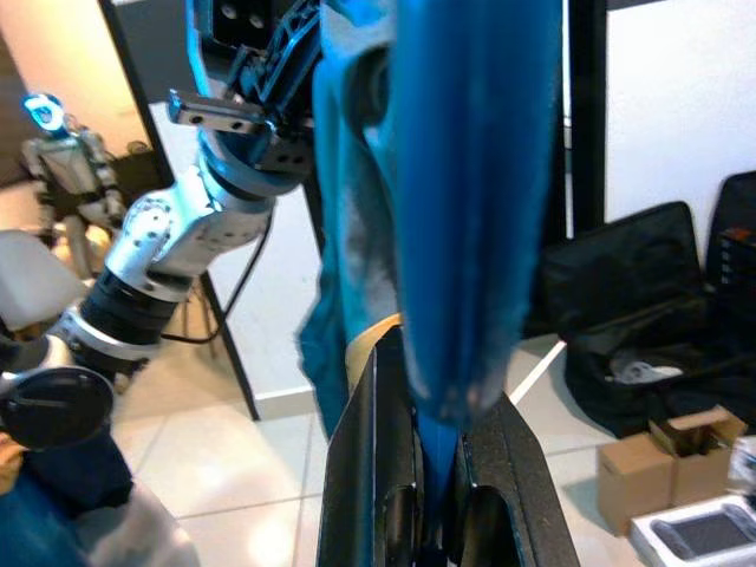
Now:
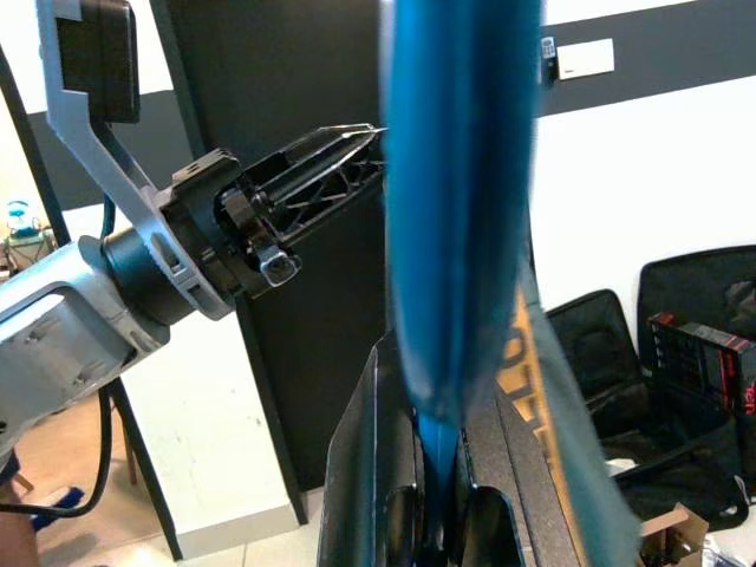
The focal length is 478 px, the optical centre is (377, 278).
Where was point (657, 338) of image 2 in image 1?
[726, 254]
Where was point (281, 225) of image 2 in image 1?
moved
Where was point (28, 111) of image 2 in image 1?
[116, 4]
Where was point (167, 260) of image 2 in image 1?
moved
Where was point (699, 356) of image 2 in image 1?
out of view
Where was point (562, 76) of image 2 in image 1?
out of view
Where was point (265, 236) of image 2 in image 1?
moved
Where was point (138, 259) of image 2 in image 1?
moved
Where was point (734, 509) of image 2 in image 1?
out of view
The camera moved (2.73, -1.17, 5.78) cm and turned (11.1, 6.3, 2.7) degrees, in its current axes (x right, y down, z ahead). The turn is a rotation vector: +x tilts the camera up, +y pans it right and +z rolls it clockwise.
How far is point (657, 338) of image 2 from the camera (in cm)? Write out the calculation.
Match in image 1: (726, 254)
Lens distortion: small
Without the rotation = (726, 254) rotated by (-11.1, -6.3, -2.7) degrees = (653, 331)
Shift in y = 331 - 338 = -7 px, too small to triangulate
Estimated depth: about 119.9 cm
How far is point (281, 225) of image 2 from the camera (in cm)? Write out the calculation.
Match in image 1: it moved, so can't triangulate
Estimated depth: about 19.8 cm
